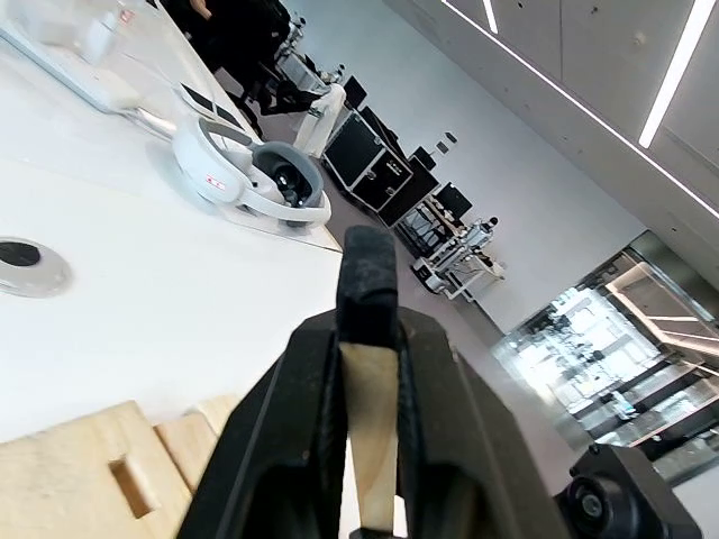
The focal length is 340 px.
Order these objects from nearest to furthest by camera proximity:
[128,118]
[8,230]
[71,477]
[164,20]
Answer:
1. [71,477]
2. [8,230]
3. [128,118]
4. [164,20]

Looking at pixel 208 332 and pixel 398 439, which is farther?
pixel 208 332

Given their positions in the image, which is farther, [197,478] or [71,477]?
[197,478]

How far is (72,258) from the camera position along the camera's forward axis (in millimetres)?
288

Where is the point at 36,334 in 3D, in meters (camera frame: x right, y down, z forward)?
(-0.224, 0.027, 0.230)

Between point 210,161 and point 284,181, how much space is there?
0.749 ft

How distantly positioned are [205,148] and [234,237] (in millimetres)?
124

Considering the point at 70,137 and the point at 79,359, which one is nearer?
the point at 79,359

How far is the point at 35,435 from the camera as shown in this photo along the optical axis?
0.175 meters

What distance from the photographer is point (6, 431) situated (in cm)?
18.4

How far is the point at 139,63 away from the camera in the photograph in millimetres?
660

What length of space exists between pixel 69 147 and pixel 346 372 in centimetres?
48.0

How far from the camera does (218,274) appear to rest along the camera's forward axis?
1.350 feet

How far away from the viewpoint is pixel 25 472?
0.532 feet

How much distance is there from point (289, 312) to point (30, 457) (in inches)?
12.04

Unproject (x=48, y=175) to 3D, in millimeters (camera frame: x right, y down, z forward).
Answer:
(-309, -115, 328)

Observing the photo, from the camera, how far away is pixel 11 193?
0.938 feet

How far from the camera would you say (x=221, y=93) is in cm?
92.4

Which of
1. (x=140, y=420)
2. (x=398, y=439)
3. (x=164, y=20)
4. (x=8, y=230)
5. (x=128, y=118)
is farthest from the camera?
(x=164, y=20)

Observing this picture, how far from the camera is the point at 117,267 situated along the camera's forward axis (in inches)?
12.36

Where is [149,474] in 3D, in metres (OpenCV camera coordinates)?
(-0.128, 0.107, 0.201)

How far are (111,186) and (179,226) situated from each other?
0.250 ft

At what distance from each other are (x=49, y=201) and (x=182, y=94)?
0.513 m
